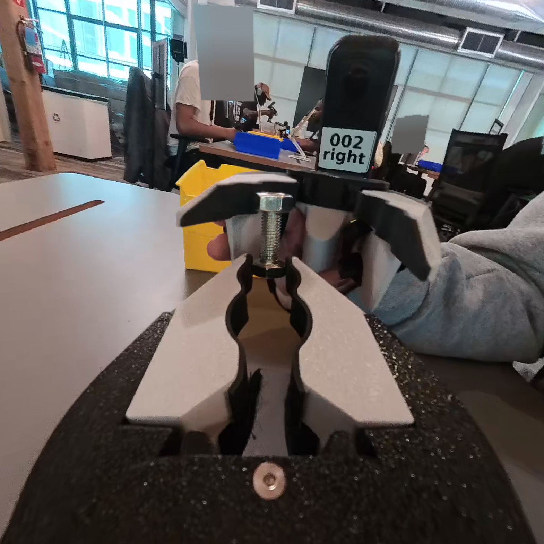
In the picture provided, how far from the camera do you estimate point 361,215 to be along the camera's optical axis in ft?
0.523

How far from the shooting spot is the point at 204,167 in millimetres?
468

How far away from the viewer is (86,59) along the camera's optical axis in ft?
15.184

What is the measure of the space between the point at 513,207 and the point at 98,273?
8.620ft

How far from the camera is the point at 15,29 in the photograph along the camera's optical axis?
2.450 m

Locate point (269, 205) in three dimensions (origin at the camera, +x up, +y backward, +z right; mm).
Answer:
(29, -127, -1)

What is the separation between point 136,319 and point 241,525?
0.775 feet

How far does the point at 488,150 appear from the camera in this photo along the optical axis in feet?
7.022

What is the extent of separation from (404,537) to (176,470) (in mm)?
39

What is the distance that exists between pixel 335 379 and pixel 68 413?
2.52 inches

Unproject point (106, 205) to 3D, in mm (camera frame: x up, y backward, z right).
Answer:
(117, -499, -296)

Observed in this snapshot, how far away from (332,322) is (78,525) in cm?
7.5

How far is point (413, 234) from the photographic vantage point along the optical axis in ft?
0.339

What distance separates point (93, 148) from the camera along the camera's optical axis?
379.9 centimetres

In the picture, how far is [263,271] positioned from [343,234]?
0.076m

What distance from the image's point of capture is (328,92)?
0.199 m

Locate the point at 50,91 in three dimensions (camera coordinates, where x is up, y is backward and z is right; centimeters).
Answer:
(220.8, -350.9, -273.6)

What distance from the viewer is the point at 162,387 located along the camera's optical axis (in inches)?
2.66
